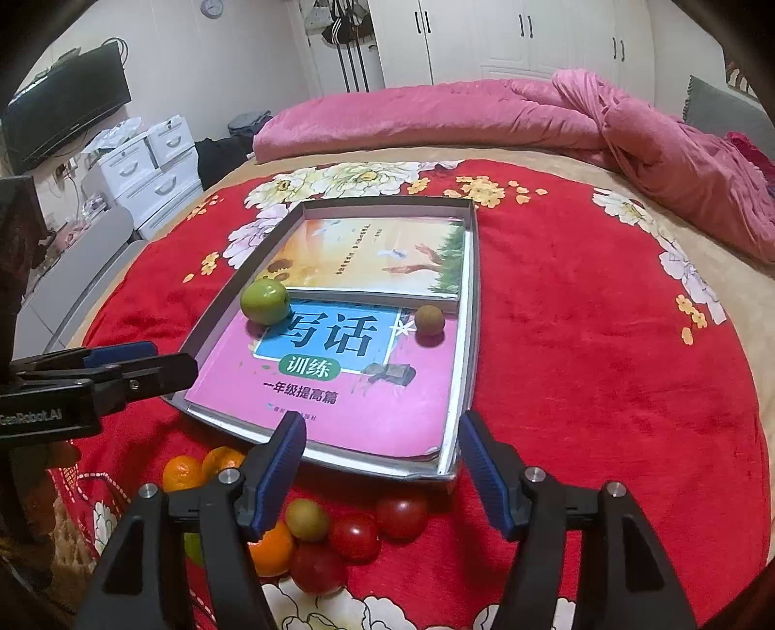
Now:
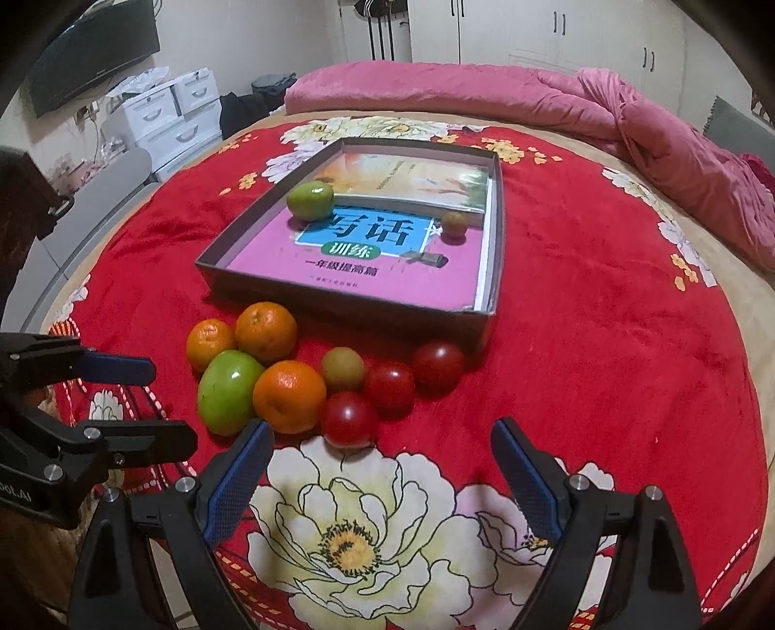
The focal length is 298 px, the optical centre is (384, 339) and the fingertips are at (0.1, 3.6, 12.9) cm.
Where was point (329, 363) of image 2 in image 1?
[291, 522]
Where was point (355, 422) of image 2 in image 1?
[322, 576]
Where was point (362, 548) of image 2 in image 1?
out of view
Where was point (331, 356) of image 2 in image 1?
[292, 514]
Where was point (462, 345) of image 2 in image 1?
[427, 492]
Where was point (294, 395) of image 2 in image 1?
[261, 554]
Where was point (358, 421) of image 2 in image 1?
[324, 575]
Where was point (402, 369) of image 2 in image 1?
[364, 524]
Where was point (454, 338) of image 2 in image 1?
[418, 489]
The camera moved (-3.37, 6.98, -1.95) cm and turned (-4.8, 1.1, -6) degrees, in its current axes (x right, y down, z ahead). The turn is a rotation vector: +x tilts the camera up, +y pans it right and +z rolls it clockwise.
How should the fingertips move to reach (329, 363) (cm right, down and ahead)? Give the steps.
Match in image 1: (291, 522)
Lens distortion: too large to triangulate
Depth by eye ≈ 16.6 cm
Right of the camera = (x − centre x) × depth / focal length = (329 − 384) × 16.6 / 298 = -3.1 cm
Down from the camera = (y − centre y) × depth / focal length = (363 − 339) × 16.6 / 298 = 1.3 cm
From the fingertips = (right, down, depth) − fingertips = (-3.1, 1.3, 16.6) − (0.1, 3.6, 12.9) = (-3.2, -2.3, 3.7) cm
Would closing now pinch that exact spot? no
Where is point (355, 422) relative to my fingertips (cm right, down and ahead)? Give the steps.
Match in image 1: (322, 576)
Lens distortion: too large to triangulate
Depth by eye ≈ 14.5 cm
Right of the camera ≈ -1.4 cm
Down from the camera ≈ 4.2 cm
From the fingertips = (right, down, depth) − fingertips = (-1.4, 4.2, 14.5) − (0.1, 3.6, 12.9) = (-1.5, 0.6, 1.6) cm
Would closing now pinch that exact spot? maybe
